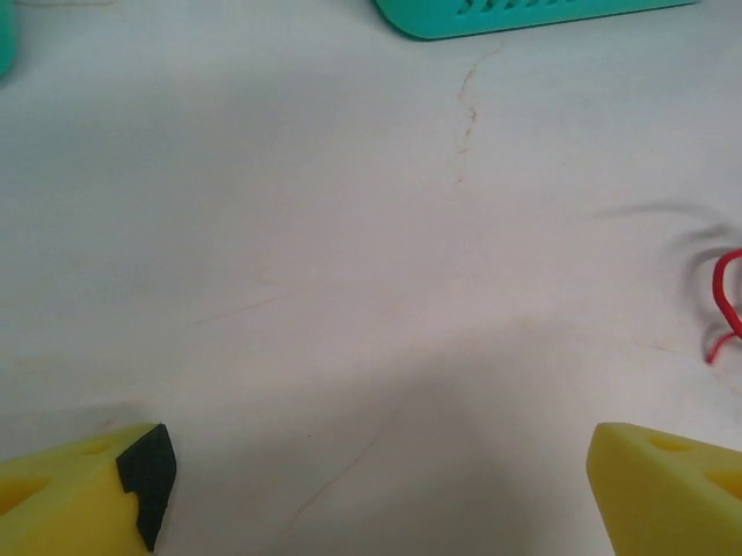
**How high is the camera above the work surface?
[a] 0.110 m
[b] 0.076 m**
a

